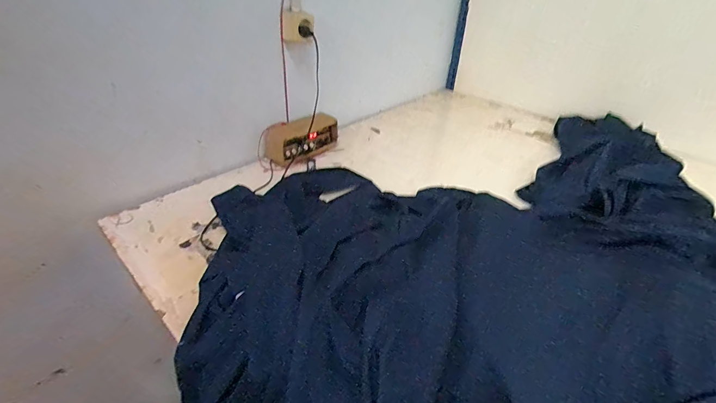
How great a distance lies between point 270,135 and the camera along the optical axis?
32.22 inches

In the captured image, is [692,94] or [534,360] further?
[692,94]

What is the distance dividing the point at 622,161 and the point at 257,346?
827 millimetres

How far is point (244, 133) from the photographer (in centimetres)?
80.4

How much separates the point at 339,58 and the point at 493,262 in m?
0.668

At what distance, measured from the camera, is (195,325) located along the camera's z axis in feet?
1.470

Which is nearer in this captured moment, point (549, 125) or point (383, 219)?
point (383, 219)

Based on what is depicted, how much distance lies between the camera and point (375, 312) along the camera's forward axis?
17.67 inches

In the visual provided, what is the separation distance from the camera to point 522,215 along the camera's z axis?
0.619 metres

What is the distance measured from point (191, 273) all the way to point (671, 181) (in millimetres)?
957

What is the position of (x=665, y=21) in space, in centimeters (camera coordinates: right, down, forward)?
(82.6, -48.3, 92.5)

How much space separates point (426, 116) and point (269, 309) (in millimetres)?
875

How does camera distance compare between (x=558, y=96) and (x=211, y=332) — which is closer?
(x=211, y=332)

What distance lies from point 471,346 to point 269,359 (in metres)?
0.248

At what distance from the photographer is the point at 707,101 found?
93.1 cm

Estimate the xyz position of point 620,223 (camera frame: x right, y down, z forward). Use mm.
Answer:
(446, 36, 585)

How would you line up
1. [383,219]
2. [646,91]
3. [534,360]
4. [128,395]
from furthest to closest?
[646,91] → [128,395] → [383,219] → [534,360]

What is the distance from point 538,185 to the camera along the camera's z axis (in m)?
0.748

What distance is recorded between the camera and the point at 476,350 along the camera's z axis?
1.399ft

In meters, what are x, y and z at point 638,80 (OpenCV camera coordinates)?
(0.816, -0.352, 1.002)

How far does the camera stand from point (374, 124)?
104.5cm

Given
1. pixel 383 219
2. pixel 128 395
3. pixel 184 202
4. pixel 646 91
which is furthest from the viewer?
pixel 646 91

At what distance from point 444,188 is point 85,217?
2.307ft
